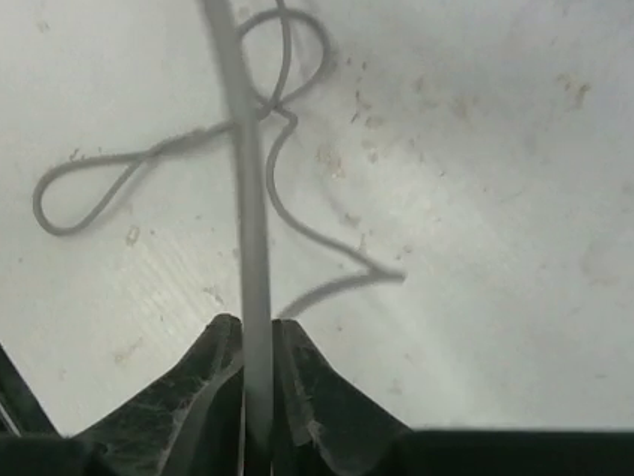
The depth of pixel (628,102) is 354mm.
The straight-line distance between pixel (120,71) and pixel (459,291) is 235mm.
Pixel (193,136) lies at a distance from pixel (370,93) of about 104mm.
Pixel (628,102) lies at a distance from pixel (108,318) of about 312mm.
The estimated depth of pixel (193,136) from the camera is 377mm.
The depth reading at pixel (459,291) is 358mm.
